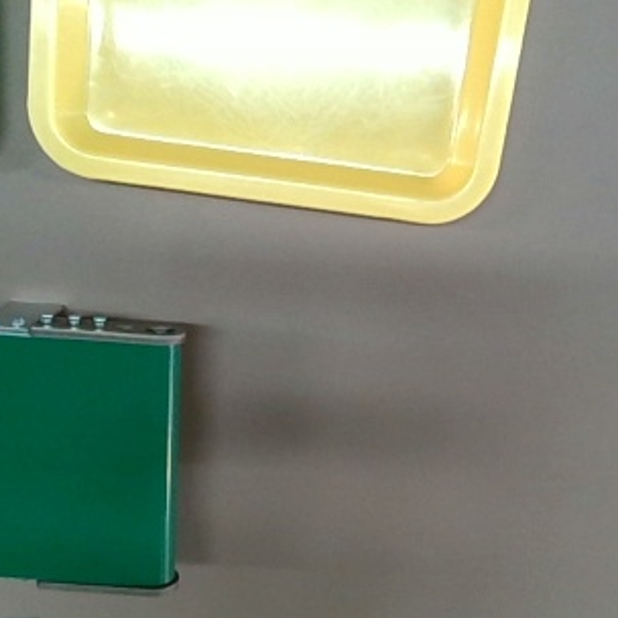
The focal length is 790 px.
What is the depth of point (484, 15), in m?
0.442
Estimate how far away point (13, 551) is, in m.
0.461
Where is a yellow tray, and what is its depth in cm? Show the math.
Location: (275, 35)
Endpoints: (31, 29), (518, 46)
Apparent size = √((518 − 31)² + (46 − 29)²) = 487 px
Physical size ≈ 26.5 cm
Depth = focal length × physical size ÷ apparent size = 790 × 26.5 ÷ 487 = 43.0 cm
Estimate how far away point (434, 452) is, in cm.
52.3
